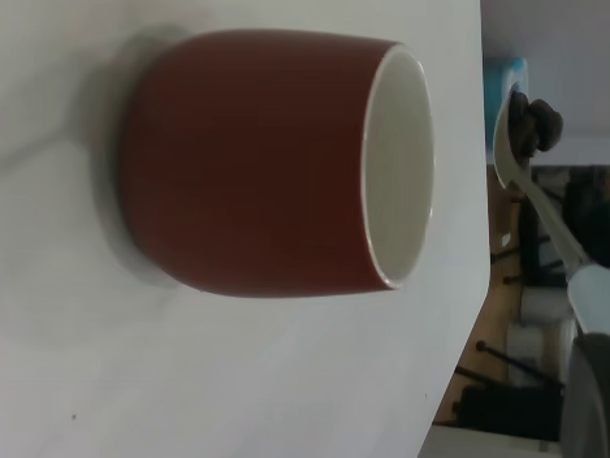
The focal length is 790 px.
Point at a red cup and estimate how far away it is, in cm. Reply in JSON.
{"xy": [277, 150], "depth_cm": 22.9}
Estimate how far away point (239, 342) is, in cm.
34.4
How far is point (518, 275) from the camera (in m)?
4.537
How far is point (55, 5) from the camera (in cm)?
23.6
